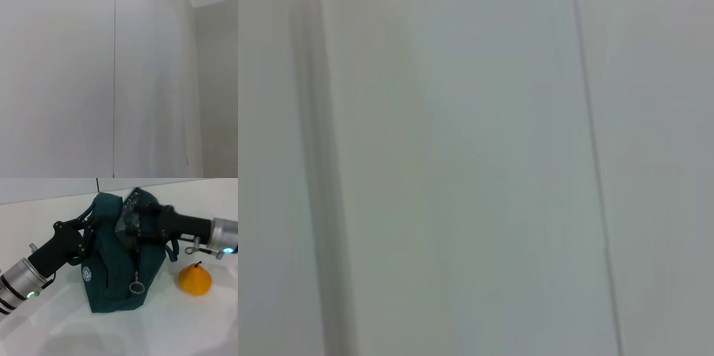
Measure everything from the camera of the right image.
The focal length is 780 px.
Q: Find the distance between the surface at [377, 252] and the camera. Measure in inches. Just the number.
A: 45.4
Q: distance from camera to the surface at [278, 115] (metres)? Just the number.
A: 1.298
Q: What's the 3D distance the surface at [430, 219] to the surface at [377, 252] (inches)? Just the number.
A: 7.7
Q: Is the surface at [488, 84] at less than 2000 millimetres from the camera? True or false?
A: true
